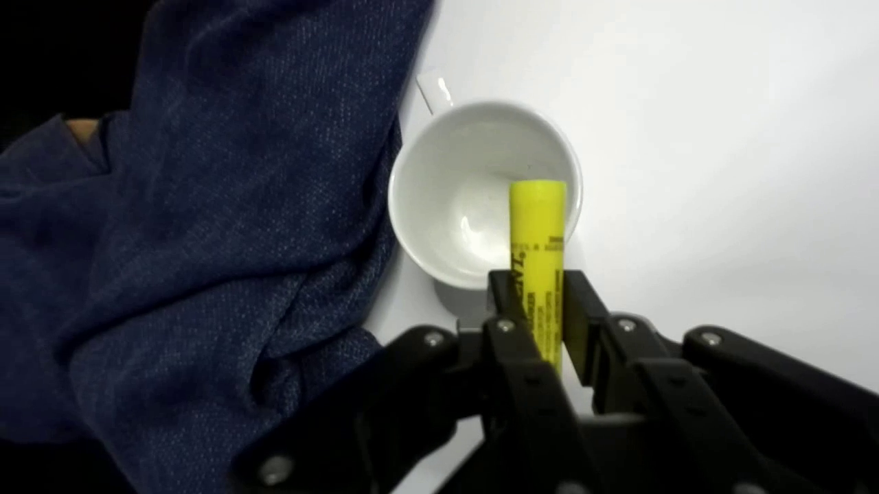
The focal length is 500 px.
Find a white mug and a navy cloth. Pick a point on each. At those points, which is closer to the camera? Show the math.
White mug: pixel (489, 145), depth: about 28.6 cm
Navy cloth: pixel (196, 235), depth: about 33.3 cm
Comparison: 28.6 < 33.3
Closer: white mug
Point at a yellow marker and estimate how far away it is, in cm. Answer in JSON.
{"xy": [535, 194], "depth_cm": 16.4}
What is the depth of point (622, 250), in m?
0.309
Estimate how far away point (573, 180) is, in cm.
23.3
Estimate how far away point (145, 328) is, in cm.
32.2
